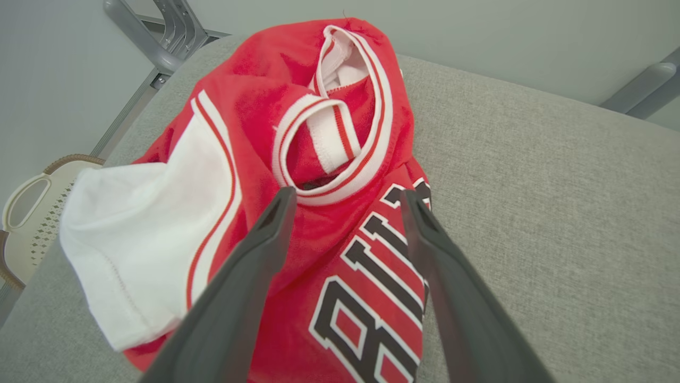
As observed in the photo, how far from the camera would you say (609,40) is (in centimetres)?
36.0

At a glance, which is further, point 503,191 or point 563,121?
point 563,121

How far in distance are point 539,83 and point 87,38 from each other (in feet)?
2.75

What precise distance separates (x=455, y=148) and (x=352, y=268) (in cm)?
11.1

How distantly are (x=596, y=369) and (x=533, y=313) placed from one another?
39mm

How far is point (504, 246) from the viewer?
144 millimetres

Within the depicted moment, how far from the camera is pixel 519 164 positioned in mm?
163

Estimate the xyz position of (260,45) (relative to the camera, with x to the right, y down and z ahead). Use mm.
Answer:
(-43, -75, 141)

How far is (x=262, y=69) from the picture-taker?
137 millimetres

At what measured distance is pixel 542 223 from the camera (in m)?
0.15

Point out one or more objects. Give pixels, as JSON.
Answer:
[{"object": "ribbed collar", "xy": [384, 123]}]

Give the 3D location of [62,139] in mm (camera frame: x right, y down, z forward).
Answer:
(-529, -81, 470)

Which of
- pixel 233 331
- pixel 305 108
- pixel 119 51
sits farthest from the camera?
pixel 119 51

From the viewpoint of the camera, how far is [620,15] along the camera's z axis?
32.6 cm

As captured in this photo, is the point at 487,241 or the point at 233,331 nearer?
the point at 233,331

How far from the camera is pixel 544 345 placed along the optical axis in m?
0.12

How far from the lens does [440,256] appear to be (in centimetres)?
7.1

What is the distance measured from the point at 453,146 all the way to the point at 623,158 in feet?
0.38
